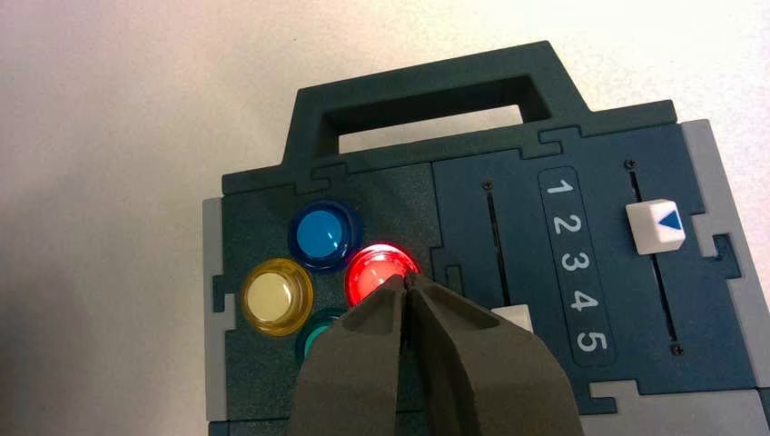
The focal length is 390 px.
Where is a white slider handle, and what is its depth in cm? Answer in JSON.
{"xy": [656, 224], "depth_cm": 13.2}
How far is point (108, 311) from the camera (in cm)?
27.9
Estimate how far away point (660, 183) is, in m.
0.15
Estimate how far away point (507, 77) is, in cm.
16.7
